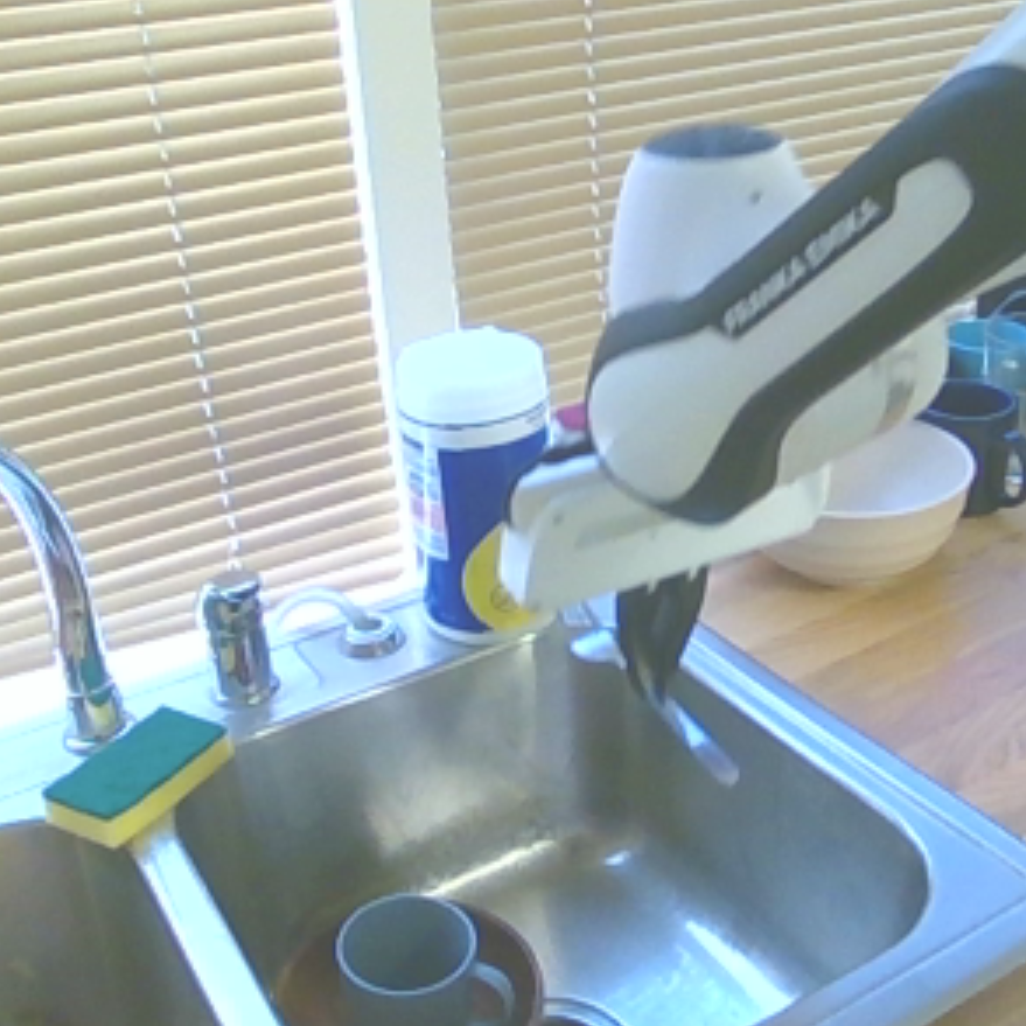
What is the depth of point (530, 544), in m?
0.716
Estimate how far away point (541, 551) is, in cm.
71.7
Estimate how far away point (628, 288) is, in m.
0.673
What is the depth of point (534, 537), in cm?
71.3
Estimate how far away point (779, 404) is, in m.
0.526
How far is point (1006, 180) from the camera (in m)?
0.441
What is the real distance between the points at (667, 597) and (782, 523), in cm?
8.0
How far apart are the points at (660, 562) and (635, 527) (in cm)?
3.3
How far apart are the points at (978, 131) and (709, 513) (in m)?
0.200
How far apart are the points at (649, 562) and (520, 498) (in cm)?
9.3
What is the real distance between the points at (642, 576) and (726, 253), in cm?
20.5
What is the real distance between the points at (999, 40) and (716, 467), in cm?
19.3
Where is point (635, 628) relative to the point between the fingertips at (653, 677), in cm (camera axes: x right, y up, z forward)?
-1.2, 3.4, -2.6
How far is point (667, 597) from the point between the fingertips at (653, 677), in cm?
7.3
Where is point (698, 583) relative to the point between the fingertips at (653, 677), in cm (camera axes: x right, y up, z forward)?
2.4, 6.2, -4.0
